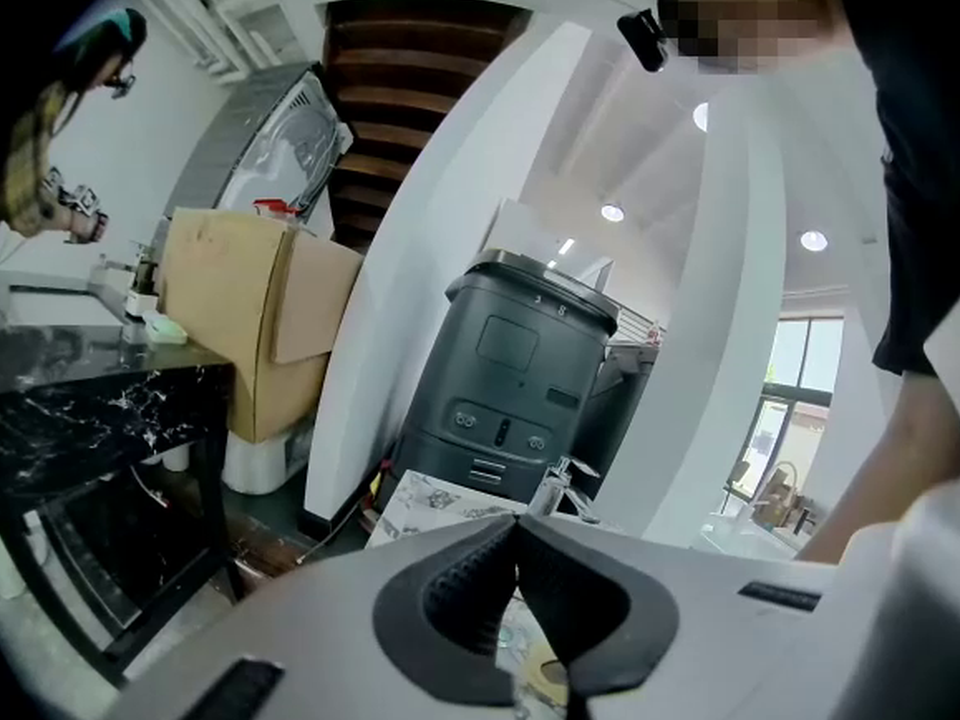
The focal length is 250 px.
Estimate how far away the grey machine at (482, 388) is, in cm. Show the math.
Physical size ≈ 51.5 cm
Edge pixels: (423, 369), (579, 421)
Size in the image = √((579 - 423)² + (421 - 369)²) = 164 px
Distance = focal length × physical size / size in the image = 250 × 51.5 / 164 = 78.5 cm
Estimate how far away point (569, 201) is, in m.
4.423
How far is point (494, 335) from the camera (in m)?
0.692
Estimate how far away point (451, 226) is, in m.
0.808
